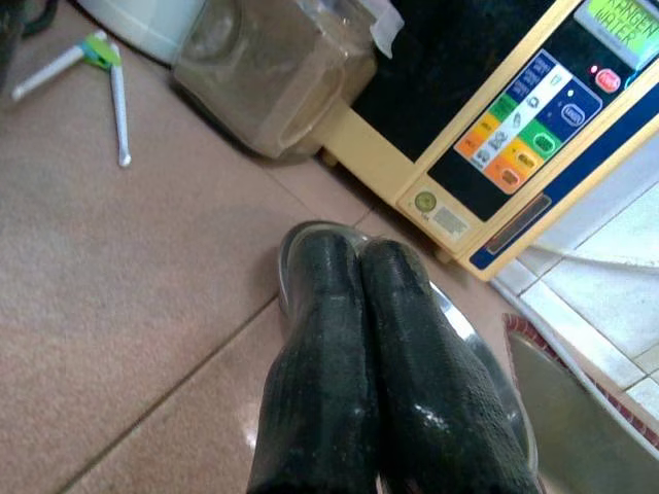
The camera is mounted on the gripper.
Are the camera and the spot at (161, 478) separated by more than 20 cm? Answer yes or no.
no

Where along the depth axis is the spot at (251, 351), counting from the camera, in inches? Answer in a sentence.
The z-distance from the camera to the spot at (251, 351) is 6.9 in.

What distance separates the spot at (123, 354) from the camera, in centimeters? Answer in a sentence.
Relative to the camera, the spot at (123, 354) sits at a depth of 13.8 cm.

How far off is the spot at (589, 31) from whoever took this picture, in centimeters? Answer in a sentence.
The distance between the lens and the spot at (589, 31) is 30.7 cm.

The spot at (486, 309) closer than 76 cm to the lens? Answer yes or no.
yes

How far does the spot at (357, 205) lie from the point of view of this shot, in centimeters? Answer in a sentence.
The z-distance from the camera to the spot at (357, 205) is 39.0 cm.

